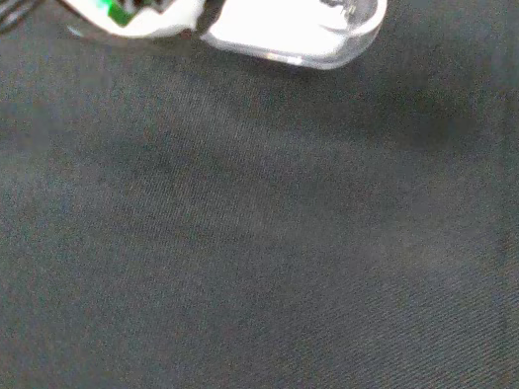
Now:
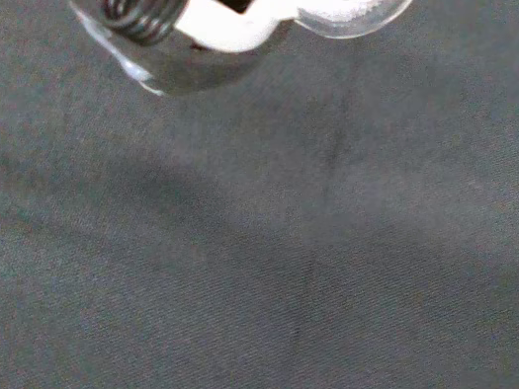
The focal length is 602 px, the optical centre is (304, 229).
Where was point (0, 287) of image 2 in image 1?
[177, 296]
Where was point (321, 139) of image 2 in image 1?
[489, 102]
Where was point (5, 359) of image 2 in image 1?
[192, 371]
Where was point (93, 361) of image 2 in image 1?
[281, 368]
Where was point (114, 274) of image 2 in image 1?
[288, 273]
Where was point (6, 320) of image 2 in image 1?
[188, 329]
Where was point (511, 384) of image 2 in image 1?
out of view
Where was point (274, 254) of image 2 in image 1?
[456, 236]
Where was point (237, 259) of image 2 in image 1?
[416, 245]
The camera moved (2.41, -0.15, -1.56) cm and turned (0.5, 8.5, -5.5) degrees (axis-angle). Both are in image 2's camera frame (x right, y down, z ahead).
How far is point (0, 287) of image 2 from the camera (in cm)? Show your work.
Same point in image 1: (177, 296)
Lens distortion: small
Without the rotation = (177, 296) rotated by (-0.5, -8.5, 5.5) degrees = (73, 287)
Disparity in x = 73 − 0 = 73 px
Pixels from centre = 73 − 304 = -231 px
Depth = (focal length × move right − pixels from centre × move ahead) / disparity = (602 × 2.41 − (-231) × (-1.56)) / 73 = (1450.82 − 360.36) / 73 = 1090.46 / 73 = 14.9 cm
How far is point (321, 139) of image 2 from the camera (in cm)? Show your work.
Same point in image 1: (489, 102)
Lens distortion: small
Without the rotation = (489, 102) rotated by (-0.5, -8.5, 5.5) degrees = (405, 125)
Disparity in x = 405 − 321 = 84 px
Pixels from centre = 405 − 304 = 101 px
Depth = (focal length × move right − pixels from centre × move ahead) / disparity = (602 × 2.41 − 101 × (-1.56)) / 84 = (1450.82 − (-157.56)) / 84 = 1608.38 / 84 = 19.1 cm
